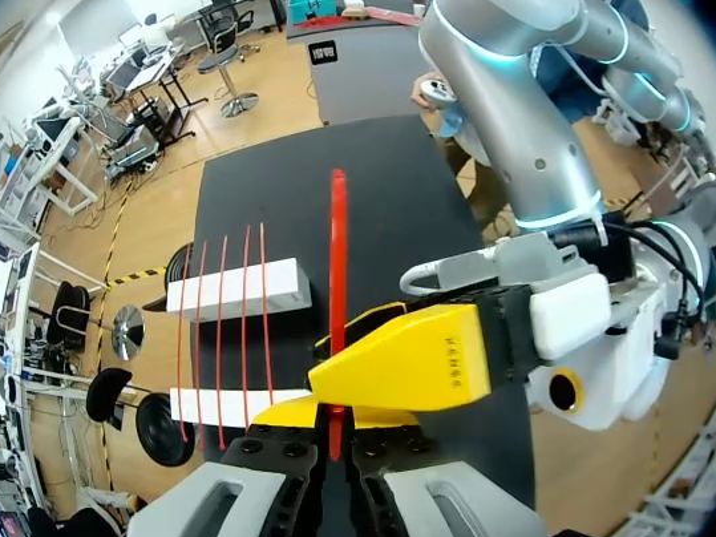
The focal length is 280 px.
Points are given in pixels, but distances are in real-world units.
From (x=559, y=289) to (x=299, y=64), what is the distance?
3157mm

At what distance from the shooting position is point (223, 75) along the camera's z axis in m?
1.713

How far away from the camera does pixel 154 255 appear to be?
1.559 meters

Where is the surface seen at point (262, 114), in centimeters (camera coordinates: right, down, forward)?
(-77.4, -128.9, 199.7)

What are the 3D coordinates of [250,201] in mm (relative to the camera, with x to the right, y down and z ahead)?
(-276, -175, 676)

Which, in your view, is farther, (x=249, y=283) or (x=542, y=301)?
(x=249, y=283)

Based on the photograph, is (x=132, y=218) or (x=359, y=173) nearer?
(x=359, y=173)

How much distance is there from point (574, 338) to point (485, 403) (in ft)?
1.612

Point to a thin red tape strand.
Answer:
(336, 267)

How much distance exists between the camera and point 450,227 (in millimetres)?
609

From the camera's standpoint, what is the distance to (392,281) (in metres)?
0.571

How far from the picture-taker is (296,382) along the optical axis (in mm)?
503

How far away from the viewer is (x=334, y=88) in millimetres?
1527

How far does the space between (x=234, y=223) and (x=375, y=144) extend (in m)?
0.430

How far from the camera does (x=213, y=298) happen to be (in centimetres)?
46.2

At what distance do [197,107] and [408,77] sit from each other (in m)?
2.168

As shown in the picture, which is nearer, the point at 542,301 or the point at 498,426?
the point at 542,301

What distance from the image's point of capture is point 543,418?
1045mm
